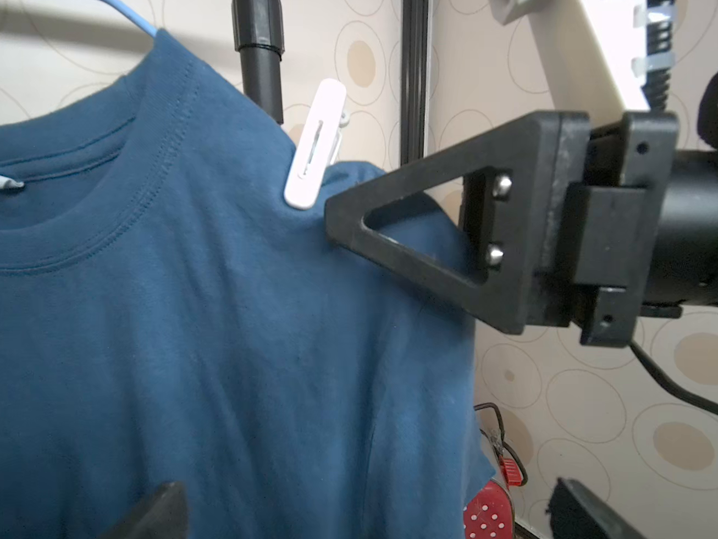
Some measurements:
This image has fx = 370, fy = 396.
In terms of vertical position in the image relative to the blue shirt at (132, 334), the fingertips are further down.
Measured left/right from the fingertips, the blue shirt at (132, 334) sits 4.6 in left.
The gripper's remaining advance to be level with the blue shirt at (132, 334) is 3.5 in.
